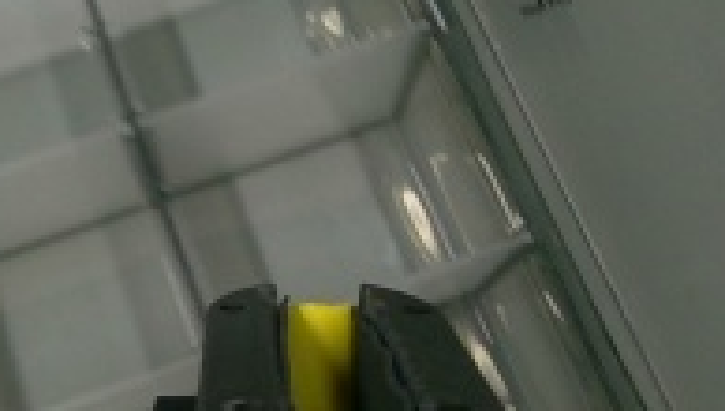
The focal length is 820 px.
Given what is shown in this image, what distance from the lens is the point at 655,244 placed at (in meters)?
0.205

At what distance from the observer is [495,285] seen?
195 mm

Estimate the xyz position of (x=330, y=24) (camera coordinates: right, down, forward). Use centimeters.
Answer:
(-0.9, -4.6, 21.6)

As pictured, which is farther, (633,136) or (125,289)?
(633,136)

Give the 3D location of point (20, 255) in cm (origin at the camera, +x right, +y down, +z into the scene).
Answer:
(-8.2, 1.2, 18.5)

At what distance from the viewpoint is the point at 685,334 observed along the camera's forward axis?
0.198 meters

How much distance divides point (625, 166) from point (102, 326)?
131 mm

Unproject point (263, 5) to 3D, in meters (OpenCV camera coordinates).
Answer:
(-0.027, -0.052, 0.216)

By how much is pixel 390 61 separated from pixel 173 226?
63 millimetres

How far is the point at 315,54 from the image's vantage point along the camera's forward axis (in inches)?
8.37

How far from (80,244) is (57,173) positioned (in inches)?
1.30

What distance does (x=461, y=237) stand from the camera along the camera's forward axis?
20.1cm

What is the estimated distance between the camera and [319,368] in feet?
0.296

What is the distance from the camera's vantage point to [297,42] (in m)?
0.213

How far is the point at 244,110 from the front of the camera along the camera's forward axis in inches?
6.71

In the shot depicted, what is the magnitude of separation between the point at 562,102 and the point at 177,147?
96mm

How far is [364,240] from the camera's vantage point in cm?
19.8

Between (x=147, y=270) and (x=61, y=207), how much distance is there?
1.02 inches

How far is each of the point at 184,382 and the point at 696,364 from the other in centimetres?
12.0
